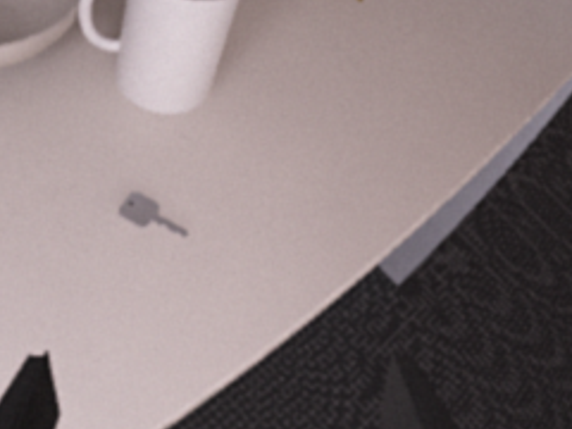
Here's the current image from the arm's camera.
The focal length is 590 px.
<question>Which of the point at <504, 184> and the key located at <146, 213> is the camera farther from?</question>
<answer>The point at <504, 184>.</answer>
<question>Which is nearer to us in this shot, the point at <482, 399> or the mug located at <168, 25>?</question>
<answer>The mug located at <168, 25>.</answer>
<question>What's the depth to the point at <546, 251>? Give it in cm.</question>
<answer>186.7 cm.</answer>
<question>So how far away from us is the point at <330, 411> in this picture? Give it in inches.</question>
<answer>52.3 in.</answer>
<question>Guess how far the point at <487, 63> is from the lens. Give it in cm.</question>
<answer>66.6 cm.</answer>
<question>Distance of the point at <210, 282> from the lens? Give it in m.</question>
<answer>0.390 m.</answer>
